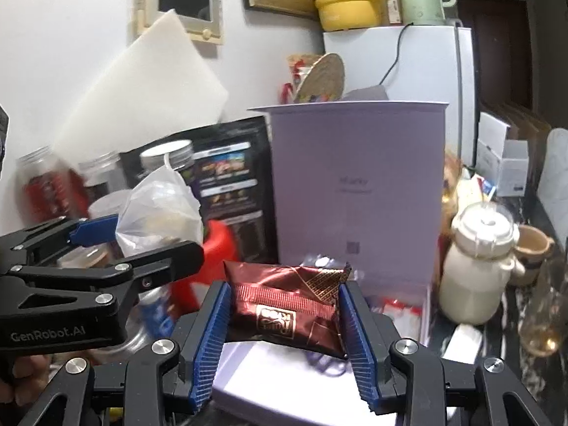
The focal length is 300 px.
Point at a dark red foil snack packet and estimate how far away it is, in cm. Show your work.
Position in the image: (279, 303)
Edges: (283, 344), (287, 266)
Size in pixels = sqrt((287 - 283)^2 + (344 - 266)^2) = 78 px
Actual size ≈ 3.1 cm
Distance from the camera = focal length * actual size / size in pixels = 300 * 3.1 / 78 = 11.9 cm
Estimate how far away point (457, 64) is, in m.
0.773
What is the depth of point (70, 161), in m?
0.358
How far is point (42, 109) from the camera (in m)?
0.321
